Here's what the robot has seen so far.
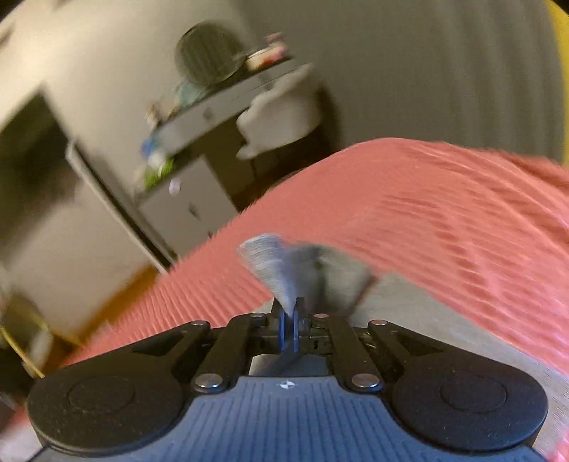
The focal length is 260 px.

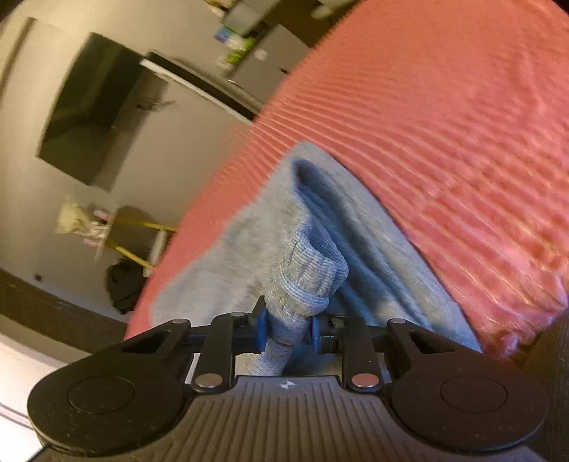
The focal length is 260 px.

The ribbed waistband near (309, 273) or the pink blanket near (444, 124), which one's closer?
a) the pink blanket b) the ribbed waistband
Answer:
b)
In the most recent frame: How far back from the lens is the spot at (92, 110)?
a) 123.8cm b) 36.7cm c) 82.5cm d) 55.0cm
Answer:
a)
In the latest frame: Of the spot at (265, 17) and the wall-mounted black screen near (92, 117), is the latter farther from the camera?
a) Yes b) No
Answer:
a)
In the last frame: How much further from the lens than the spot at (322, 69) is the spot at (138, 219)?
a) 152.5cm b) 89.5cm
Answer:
a)
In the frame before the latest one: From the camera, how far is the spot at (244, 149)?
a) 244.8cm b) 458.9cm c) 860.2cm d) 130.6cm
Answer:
d)
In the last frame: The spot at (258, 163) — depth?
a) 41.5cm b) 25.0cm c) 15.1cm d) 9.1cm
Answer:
a)
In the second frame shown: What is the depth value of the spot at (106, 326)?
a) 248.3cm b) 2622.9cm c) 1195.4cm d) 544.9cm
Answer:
a)
